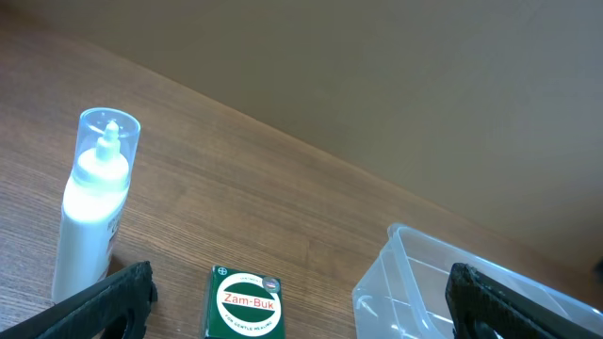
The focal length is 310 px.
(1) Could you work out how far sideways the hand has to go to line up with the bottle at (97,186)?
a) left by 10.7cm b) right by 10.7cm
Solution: a
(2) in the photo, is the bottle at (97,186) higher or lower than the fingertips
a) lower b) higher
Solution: b
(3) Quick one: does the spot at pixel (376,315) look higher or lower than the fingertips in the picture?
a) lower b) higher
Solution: a
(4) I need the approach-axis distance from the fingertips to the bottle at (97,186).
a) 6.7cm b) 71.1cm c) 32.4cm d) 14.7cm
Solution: a
